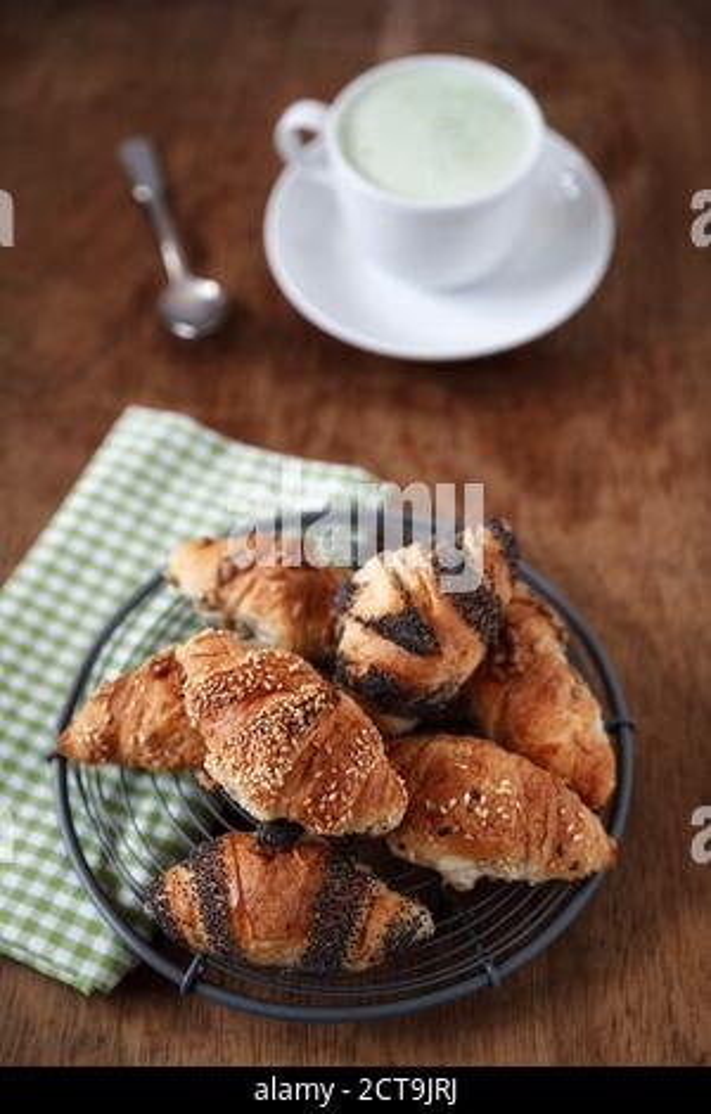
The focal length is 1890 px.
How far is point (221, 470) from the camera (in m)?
0.805
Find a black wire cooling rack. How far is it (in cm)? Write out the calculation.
Location: (188, 816)
Opposite edges: (55, 792), (577, 916)
Size in the image = √((577 - 55)² + (916 - 792)²) = 537 px
Physical size ≈ 19.1 cm
Depth = focal length × physical size / size in the image = 1890 × 19.1 / 537 = 67.2 cm
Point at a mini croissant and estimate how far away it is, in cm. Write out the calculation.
Location: (285, 906)
Opposite edges: (152, 890), (432, 927)
Size in the image = √((432 - 152)² + (927 - 890)²) = 282 px
Physical size ≈ 9.4 cm
Depth = focal length × physical size / size in the image = 1890 × 9.4 / 282 = 63.0 cm
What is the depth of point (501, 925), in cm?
66.7
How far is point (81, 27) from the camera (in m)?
0.994
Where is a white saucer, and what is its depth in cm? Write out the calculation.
Location: (444, 314)
Opposite edges: (278, 283), (610, 254)
Size in the image = √((610 - 278)² + (283 - 254)²) = 333 px
Physical size ≈ 14.8 cm
Depth = focal length × physical size / size in the image = 1890 × 14.8 / 333 = 84.0 cm
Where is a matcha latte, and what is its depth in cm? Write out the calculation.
Location: (437, 133)
Opposite edges: (340, 129), (532, 136)
Size in the image = √((532 - 340)² + (136 - 129)²) = 192 px
Physical size ≈ 8.4 cm
Depth = focal length × physical size / size in the image = 1890 × 8.4 / 192 = 82.7 cm
